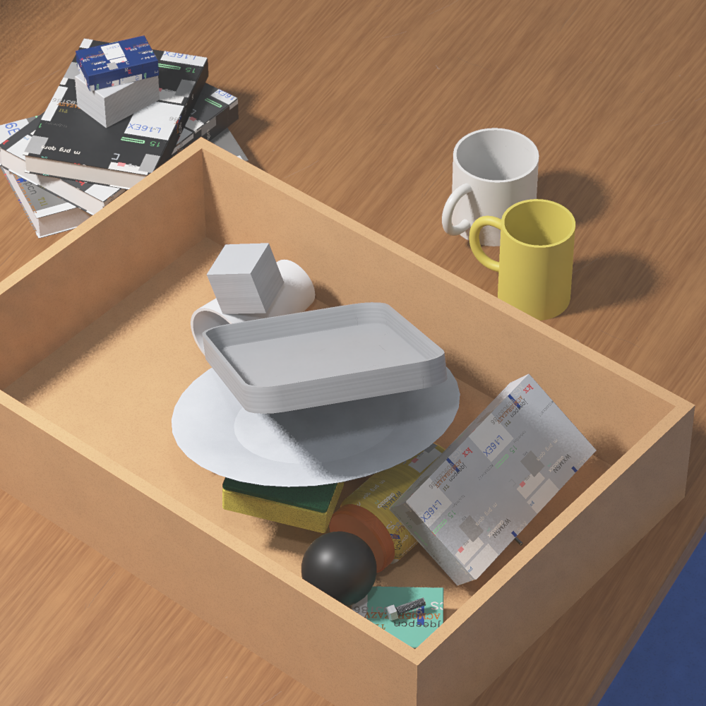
Depth reading at point (84, 56)? 2.92m
Please report the distance between the lens and the tray at (322, 357). 2.59m
I'd like to know the distance between the bolt at (404, 608) and the mug at (531, 256). 0.44m
Range to point (529, 350)? 2.67m
Give me the range from the camera to the mug at (531, 256). 2.78m
What's the distance from my viewpoint to the bolt at (404, 608)? 2.51m
